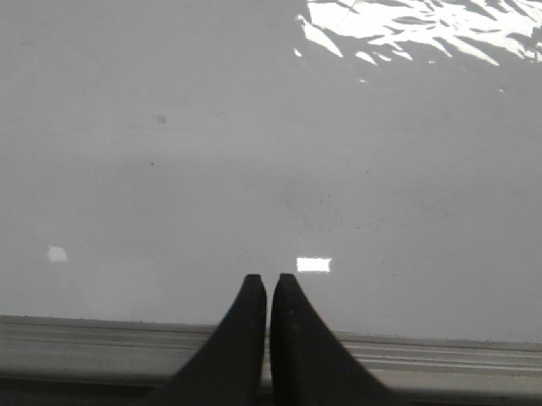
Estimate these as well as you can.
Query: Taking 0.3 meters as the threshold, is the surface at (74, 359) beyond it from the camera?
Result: No.
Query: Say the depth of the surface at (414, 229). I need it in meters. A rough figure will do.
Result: 0.17 meters.
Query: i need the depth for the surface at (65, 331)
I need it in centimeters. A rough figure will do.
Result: 16 centimeters.
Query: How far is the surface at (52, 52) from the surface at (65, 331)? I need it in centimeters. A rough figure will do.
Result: 11 centimeters.
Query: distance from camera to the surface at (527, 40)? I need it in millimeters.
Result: 170 millimeters.
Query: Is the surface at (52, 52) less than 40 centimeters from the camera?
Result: Yes.
